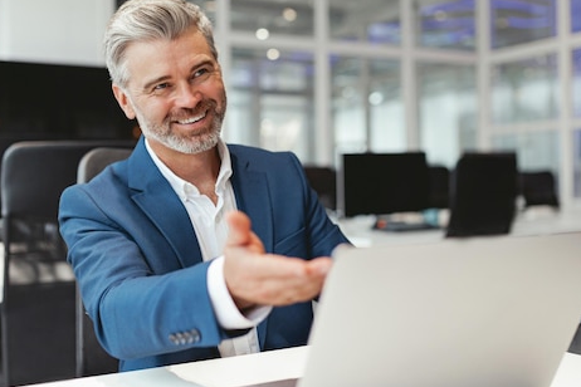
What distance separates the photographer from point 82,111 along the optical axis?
6464 millimetres

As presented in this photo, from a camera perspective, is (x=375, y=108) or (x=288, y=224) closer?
(x=288, y=224)

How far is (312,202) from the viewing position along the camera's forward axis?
5.28ft

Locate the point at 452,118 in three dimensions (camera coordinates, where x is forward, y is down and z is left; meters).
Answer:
(9.16, -0.98, -2.11)

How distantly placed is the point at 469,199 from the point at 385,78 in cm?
502

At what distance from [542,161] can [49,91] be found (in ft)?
18.9

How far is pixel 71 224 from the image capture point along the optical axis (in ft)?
4.21

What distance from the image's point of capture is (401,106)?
871 centimetres

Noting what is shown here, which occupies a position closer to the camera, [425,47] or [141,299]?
[141,299]

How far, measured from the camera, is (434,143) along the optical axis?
355 inches

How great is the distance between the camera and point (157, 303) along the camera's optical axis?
917mm

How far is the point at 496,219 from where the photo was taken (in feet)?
13.2

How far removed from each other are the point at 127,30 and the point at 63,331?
1089 millimetres

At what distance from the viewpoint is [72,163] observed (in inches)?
79.0

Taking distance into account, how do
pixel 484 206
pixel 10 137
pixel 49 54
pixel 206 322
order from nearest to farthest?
pixel 206 322 → pixel 10 137 → pixel 484 206 → pixel 49 54

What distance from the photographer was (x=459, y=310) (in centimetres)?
71

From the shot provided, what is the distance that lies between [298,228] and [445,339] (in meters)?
0.80

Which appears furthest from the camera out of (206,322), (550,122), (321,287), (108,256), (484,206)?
(550,122)

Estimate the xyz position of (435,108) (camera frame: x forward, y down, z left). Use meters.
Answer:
(9.07, -1.10, -1.88)

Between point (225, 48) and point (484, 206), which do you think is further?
point (225, 48)

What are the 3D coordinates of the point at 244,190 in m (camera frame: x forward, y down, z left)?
(1.50, -0.01, 0.10)

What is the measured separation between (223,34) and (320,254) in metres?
6.10

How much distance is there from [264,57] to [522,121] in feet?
11.2
